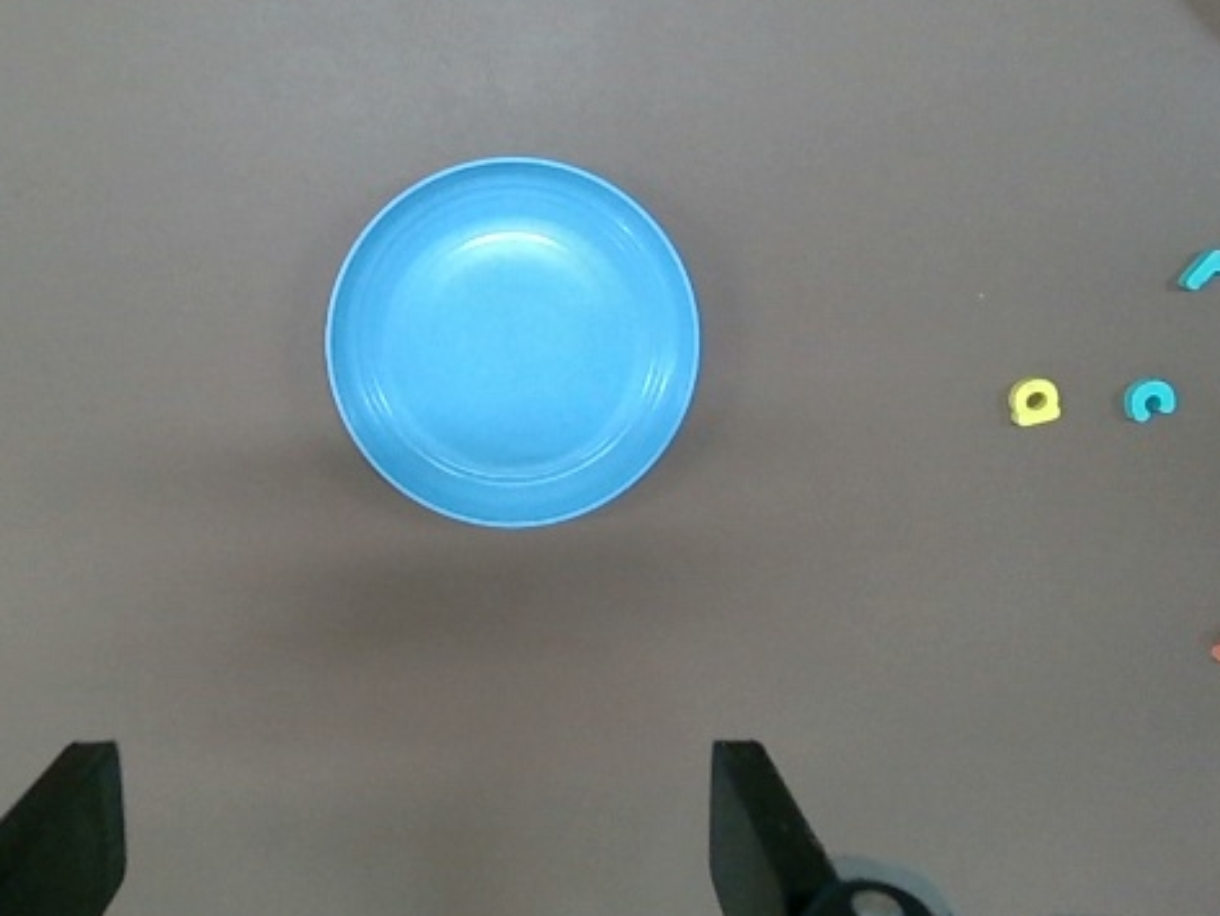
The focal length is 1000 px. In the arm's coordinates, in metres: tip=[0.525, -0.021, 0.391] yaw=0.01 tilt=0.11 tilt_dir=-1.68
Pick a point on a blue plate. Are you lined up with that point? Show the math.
Blue plate: pixel (514, 341)
Spot straight below the gripper: (473, 358)
Offset right in the picture ≈ 0.023 m
Offset up in the picture ≈ 0.009 m
Picture right, in the arm's axes = (cos(yaw), sin(yaw)) = (cos(0.01), sin(0.01)) = (1.000, 0.010)
Picture up, in the arm's axes = (-sin(yaw), cos(yaw)) = (-0.010, 1.000)
Move = offset right × picture right + offset up × picture up = 0.023 × (1.000, 0.010) + 0.009 × (-0.010, 1.000) = (0.023, 0.009) m
Target = tip + move = (0.525, -0.021) + (0.023, 0.009) = (0.548, -0.012) m
Distance to move = √(0.023² + 0.009²) = 0.025 m
Lined up (within 0.02 m)? 0.025 ≥ 0.02, so no
